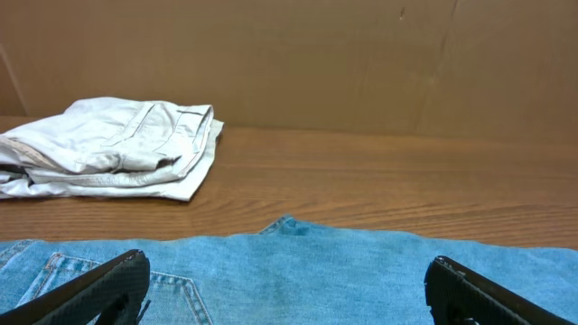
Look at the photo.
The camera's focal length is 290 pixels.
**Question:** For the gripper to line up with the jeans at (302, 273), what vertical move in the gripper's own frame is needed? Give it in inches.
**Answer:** down: 6

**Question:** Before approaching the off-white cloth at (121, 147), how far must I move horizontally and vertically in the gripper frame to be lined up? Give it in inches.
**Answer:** left: 10 / down: 4

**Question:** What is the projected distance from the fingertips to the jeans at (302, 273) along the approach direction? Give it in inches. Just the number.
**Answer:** 6

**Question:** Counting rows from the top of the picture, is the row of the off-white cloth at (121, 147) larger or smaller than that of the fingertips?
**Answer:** smaller

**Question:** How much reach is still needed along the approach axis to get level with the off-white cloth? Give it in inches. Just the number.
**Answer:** 12

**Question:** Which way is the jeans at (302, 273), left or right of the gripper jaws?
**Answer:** right

